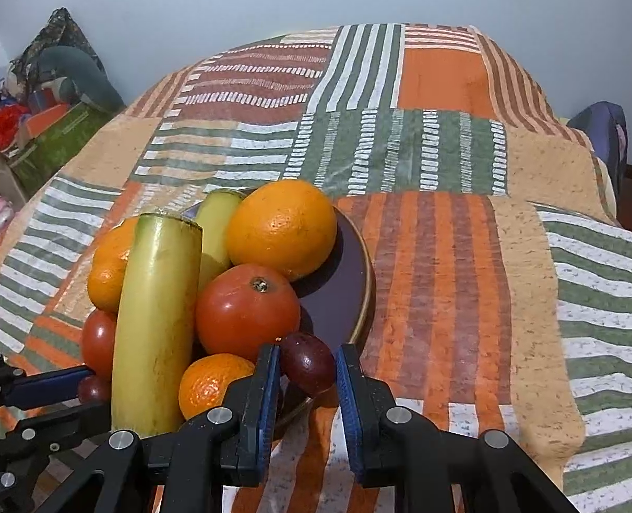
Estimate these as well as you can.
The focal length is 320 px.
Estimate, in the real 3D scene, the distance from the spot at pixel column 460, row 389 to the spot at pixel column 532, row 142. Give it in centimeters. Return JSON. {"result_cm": 27.3}
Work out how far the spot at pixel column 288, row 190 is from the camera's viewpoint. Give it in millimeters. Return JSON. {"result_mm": 168}
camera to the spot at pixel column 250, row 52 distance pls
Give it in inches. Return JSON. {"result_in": 16.6}
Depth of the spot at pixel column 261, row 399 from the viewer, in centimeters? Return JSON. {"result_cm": 8.1}
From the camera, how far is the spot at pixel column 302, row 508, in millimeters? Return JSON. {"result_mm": 102}
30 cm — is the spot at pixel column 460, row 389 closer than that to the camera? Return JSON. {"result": true}
